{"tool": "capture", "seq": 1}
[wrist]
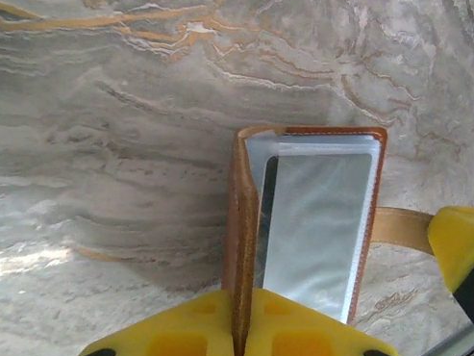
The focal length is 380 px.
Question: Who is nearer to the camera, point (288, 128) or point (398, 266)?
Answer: point (288, 128)

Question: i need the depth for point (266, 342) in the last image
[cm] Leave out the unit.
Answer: 6.7

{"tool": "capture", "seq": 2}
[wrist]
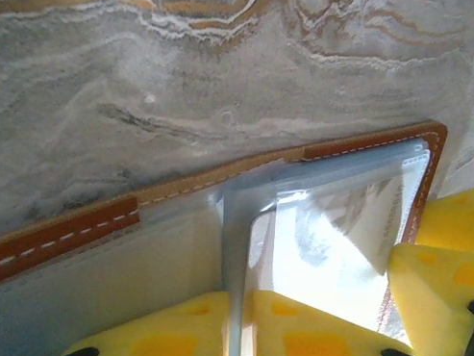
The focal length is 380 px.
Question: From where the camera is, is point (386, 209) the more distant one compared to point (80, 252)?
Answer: Yes.

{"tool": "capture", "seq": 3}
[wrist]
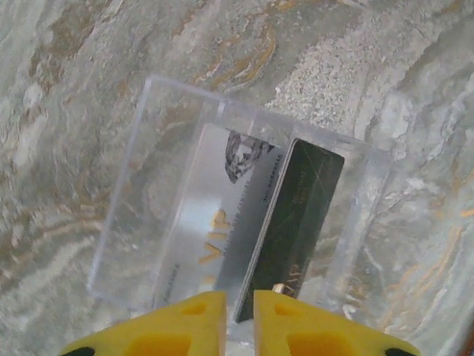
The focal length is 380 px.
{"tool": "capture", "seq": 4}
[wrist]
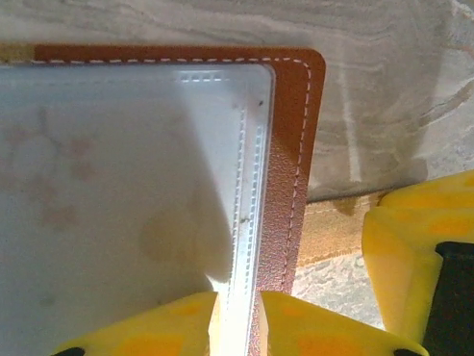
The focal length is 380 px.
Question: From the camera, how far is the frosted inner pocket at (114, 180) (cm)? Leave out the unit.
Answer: 7.4

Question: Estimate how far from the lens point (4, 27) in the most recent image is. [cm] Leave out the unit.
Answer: 5.9

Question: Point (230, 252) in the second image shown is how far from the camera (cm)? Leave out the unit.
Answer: 8.4

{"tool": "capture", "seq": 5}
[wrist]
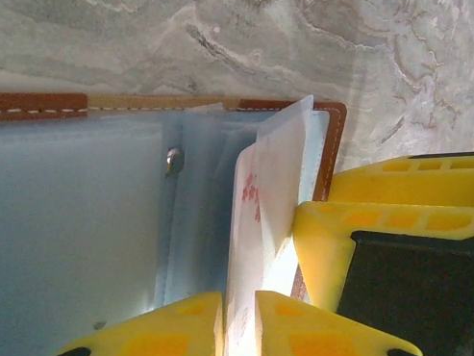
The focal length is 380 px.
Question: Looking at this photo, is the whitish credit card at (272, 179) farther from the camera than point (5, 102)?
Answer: Yes.

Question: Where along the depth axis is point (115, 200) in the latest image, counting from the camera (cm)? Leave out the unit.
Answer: 8.3

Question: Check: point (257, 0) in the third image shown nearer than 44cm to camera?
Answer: Yes.

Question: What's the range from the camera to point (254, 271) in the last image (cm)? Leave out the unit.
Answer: 11.0

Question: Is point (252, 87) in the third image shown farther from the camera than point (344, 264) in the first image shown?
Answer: Yes.

